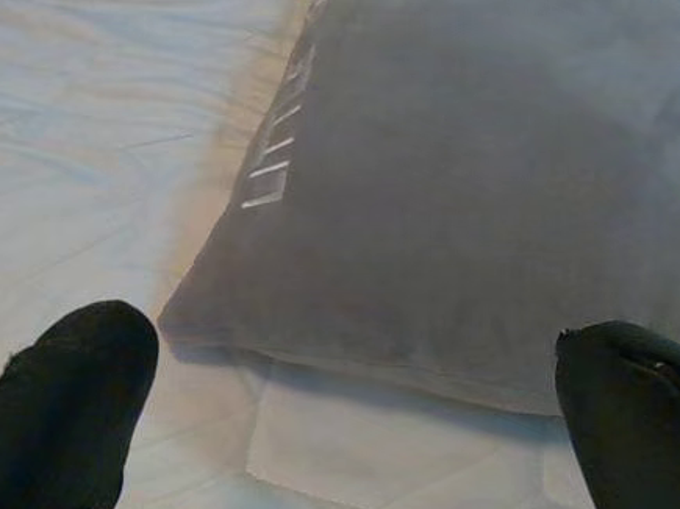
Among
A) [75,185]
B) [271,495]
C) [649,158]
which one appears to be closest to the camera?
[649,158]

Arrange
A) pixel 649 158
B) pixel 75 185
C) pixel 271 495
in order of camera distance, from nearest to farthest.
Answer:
pixel 649 158 → pixel 271 495 → pixel 75 185

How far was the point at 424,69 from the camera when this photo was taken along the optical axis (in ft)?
0.76

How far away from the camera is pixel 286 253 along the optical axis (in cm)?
23.1

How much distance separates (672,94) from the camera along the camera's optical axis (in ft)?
0.67

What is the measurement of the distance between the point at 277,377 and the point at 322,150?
102 mm

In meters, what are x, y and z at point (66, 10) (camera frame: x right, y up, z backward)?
(-0.210, 0.188, -0.478)

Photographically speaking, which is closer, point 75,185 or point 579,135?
point 579,135

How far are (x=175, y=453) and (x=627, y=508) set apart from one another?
0.21 metres

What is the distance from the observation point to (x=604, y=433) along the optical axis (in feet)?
0.28

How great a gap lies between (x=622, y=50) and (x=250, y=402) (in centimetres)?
19.1

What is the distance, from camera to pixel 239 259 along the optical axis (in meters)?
0.24

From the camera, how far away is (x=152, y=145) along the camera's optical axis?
1.234ft

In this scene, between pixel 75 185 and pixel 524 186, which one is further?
pixel 75 185

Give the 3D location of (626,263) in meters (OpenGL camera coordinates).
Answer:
(0.088, -0.003, -0.200)

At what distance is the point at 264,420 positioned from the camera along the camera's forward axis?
0.26 meters

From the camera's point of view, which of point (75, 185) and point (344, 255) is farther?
point (75, 185)

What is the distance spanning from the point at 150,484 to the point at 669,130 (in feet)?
0.73

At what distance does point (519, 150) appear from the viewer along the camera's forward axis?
0.21 m

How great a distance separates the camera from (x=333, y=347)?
9.27 inches

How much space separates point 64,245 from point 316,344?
0.16m

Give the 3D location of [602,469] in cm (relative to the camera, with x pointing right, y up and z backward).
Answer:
(3.5, -2.9, -8.6)

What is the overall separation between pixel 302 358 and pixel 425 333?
5.2cm
